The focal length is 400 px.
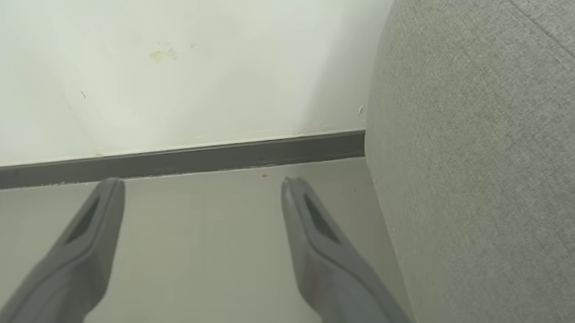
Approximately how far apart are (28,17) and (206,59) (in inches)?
8.46

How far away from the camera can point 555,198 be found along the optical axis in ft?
0.565

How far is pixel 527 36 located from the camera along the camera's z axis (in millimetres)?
211

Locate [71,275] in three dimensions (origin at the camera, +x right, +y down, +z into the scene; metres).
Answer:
(-0.042, 0.023, 0.072)

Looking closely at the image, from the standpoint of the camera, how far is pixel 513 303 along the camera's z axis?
189 millimetres

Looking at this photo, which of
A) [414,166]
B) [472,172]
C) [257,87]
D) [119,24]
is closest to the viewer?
[472,172]

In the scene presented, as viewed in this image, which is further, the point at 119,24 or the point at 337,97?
the point at 337,97

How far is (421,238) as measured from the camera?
0.960 feet

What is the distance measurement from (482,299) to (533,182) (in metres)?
0.066

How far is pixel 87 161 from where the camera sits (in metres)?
0.591

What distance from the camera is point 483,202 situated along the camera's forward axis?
8.35 inches

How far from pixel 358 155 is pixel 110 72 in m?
0.359

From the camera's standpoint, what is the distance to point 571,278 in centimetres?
15.9

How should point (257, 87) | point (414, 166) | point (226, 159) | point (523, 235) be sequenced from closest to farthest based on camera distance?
point (523, 235), point (414, 166), point (257, 87), point (226, 159)

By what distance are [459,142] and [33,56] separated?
0.487 metres

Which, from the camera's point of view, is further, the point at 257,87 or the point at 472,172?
the point at 257,87

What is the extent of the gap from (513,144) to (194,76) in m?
0.383

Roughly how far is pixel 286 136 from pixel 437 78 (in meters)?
0.324

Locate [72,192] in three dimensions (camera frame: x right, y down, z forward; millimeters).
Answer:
(-357, 50, 612)

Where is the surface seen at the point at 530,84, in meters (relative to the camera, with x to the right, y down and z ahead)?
(0.109, -0.035, 0.198)

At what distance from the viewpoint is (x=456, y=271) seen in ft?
0.785

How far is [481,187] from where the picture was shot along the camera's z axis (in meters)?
0.215
